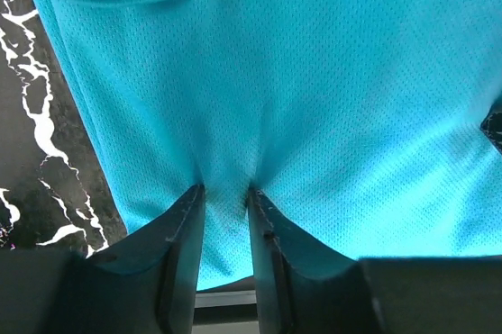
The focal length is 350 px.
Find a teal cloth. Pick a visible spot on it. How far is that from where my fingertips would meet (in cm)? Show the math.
Where the fingertips would meet: pixel (223, 196), depth: about 14.9 cm
Teal cloth: pixel (326, 70), depth: about 12.3 cm
Ahead = object depth - fingertip depth = 12.3 - 14.9 = -2.6 cm
Right of the fingertips: about 3.6 cm
Down from the fingertips: about -4.7 cm
Straight-line distance = sqrt(ahead^2 + right^2 + down^2) = sqrt((-2.6)^2 + 3.6^2 + (-4.7)^2) = 6.5 cm
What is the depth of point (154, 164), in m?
0.137
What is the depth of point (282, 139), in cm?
13.5
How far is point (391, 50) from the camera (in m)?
0.121
